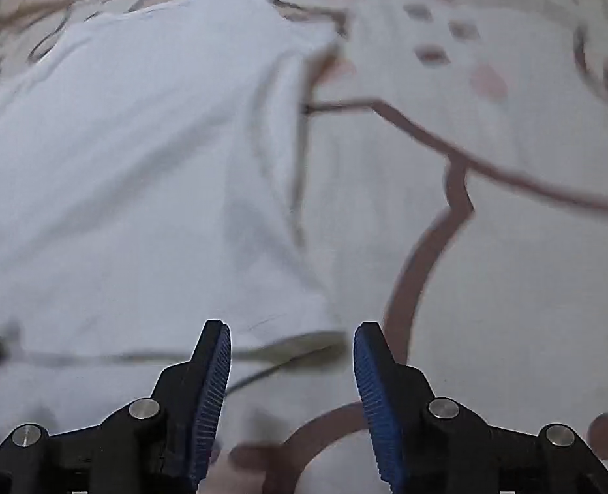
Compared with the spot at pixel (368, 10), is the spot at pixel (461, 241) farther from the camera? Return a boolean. False
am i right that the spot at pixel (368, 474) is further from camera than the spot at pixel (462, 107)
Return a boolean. False
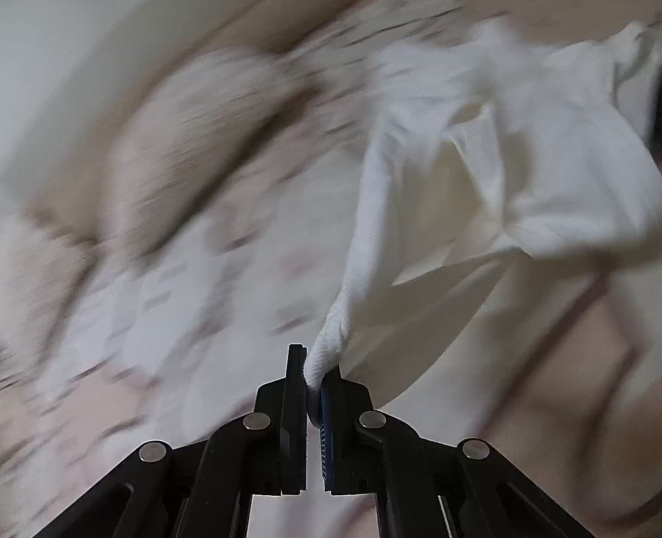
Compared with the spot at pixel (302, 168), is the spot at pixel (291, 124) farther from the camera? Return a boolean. True
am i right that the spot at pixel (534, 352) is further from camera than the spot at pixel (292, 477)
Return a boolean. True
